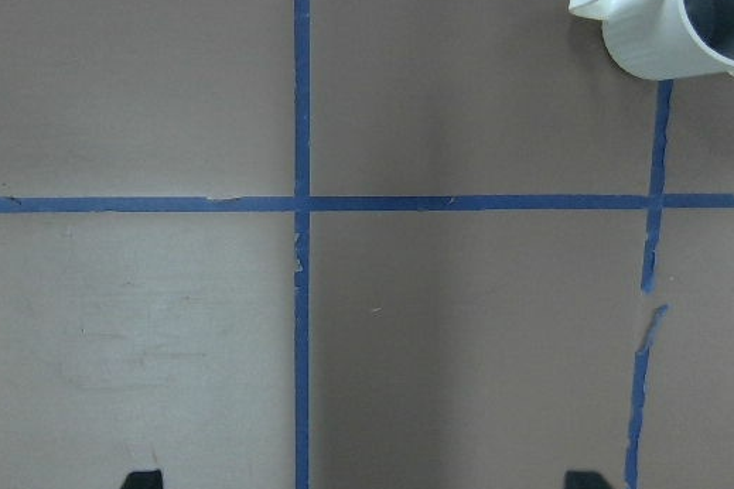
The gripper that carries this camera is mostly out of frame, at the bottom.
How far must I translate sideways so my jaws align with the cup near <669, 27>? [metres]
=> 0.18 to the right
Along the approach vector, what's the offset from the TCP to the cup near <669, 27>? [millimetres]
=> 205
